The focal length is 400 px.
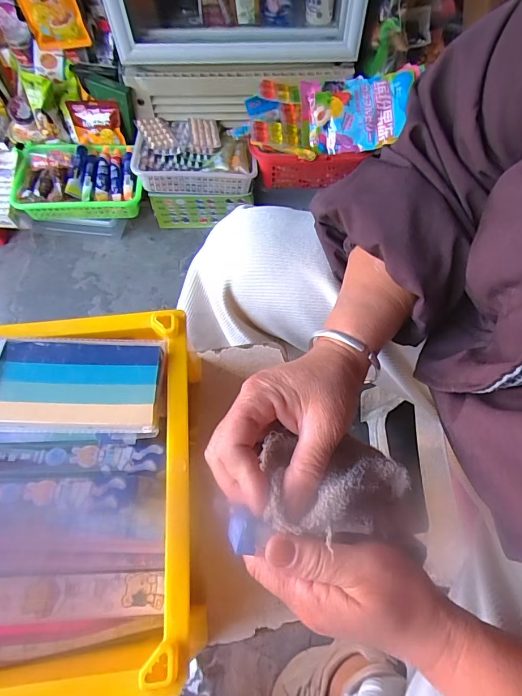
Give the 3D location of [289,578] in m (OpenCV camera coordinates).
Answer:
(0.017, 0.129, 0.226)

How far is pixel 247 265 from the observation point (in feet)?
1.183

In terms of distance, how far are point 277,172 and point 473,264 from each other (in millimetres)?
768

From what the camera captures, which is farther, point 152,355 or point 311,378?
point 152,355

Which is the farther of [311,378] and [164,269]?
[164,269]

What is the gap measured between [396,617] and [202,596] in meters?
0.156

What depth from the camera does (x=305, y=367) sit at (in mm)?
260

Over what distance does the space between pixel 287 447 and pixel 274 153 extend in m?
0.763

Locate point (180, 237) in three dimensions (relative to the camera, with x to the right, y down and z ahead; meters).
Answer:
(-0.198, -0.276, 0.995)

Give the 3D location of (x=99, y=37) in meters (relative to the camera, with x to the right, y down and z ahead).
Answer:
(-0.358, -0.696, 0.896)

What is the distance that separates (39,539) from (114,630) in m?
0.076

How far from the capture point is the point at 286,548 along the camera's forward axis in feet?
0.727

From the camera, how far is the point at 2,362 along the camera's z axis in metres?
0.281

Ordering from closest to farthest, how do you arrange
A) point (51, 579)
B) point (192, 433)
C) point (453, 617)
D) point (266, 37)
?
point (453, 617) < point (51, 579) < point (192, 433) < point (266, 37)

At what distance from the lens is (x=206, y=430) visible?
36.6cm

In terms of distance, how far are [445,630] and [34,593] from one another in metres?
0.243

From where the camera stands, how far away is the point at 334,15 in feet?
2.808

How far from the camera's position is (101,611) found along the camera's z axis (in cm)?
25.8

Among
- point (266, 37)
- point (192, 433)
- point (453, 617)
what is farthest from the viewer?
point (266, 37)

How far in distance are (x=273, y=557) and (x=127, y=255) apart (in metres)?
0.882

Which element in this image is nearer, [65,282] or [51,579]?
[51,579]

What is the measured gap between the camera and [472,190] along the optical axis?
27.5cm

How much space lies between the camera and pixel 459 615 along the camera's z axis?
0.735ft
